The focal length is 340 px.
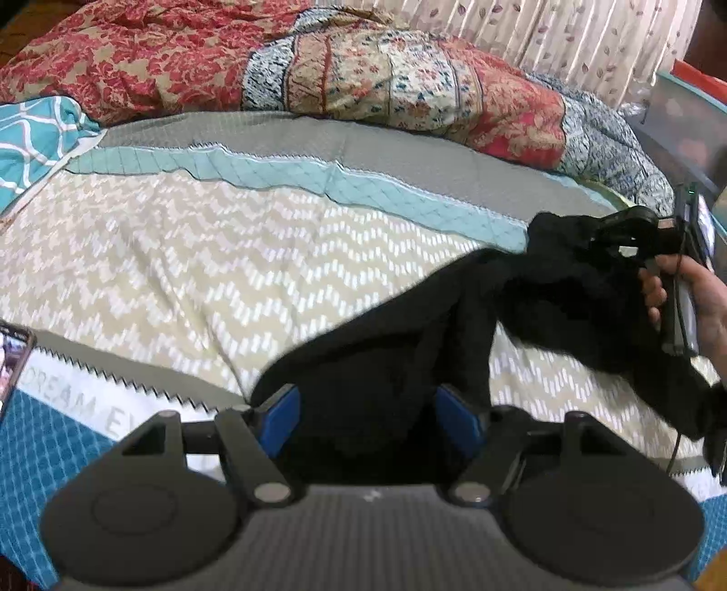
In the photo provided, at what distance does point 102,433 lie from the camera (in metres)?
0.154

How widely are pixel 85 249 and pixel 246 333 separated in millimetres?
213

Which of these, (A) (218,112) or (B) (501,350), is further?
(A) (218,112)

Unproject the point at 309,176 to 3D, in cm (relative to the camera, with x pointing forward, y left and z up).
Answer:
(39.0, 7.7, 16.7)

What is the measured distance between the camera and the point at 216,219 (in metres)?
0.306

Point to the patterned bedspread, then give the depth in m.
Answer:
(204, 254), 0.267 m

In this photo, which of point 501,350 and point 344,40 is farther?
point 344,40

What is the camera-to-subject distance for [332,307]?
26.9 cm

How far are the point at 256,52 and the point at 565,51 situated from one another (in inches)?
43.61

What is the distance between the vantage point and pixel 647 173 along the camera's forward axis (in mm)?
589

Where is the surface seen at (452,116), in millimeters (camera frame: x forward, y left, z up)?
(519, -143, 349)

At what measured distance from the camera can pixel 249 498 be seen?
0.184ft

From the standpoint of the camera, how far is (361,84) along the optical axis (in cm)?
47.7

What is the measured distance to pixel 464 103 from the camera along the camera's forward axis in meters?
0.502

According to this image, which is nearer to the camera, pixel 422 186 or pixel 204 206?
pixel 204 206

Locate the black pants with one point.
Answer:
[455, 327]

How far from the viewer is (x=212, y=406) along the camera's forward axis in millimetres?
189

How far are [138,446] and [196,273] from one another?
0.209 metres

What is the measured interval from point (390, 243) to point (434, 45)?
64.5cm
